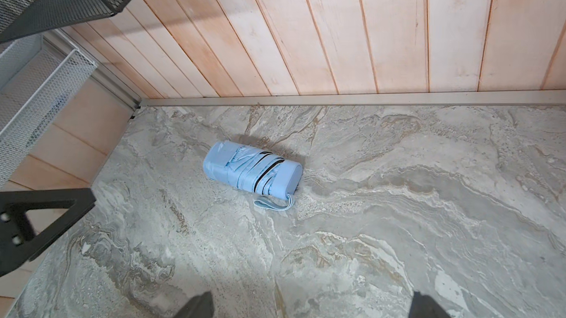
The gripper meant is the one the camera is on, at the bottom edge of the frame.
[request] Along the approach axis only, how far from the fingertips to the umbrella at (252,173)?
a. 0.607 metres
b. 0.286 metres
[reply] b
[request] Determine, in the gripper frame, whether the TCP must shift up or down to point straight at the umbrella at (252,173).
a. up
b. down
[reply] b
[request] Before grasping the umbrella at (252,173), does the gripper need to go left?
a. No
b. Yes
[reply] b
